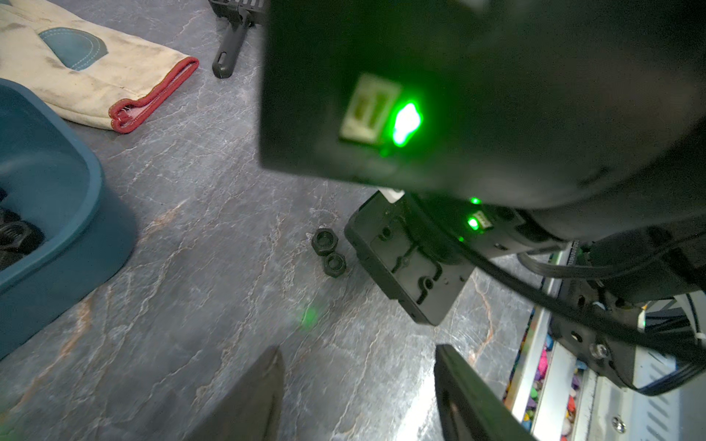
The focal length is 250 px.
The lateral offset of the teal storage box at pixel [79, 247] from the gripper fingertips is sixteen centimetres left.
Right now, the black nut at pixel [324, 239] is thirteen centimetres from the gripper tips.
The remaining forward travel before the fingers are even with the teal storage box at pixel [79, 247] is six centimetres.
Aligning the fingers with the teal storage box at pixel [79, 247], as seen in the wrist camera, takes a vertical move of one centimetre up.
